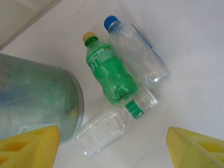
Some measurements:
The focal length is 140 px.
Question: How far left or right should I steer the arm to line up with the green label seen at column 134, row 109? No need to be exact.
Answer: Something like 37 mm right.

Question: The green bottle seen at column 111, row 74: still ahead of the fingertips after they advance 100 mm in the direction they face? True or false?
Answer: true

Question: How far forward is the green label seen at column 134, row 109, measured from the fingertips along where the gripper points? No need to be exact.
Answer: 117 mm in the pointing direction.

